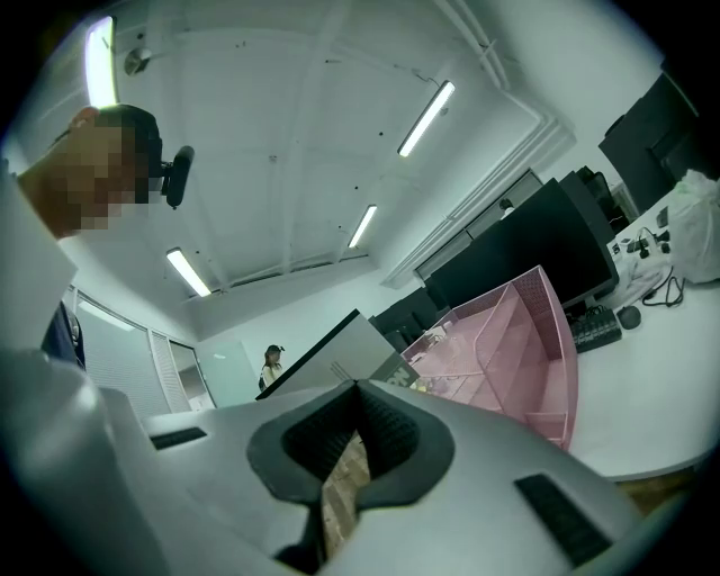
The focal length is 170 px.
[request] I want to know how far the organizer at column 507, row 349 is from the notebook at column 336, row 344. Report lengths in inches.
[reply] It's about 11.4 inches.
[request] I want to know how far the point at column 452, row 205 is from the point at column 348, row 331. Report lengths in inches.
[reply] It's about 132.0 inches.
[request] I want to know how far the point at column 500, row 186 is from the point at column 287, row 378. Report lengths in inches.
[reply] It's about 138.3 inches.
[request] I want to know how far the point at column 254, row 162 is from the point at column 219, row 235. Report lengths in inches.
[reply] It's about 49.4 inches.
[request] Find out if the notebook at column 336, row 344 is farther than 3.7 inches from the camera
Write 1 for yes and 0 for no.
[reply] 1
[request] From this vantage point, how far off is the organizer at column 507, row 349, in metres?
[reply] The depth is 0.232 metres.
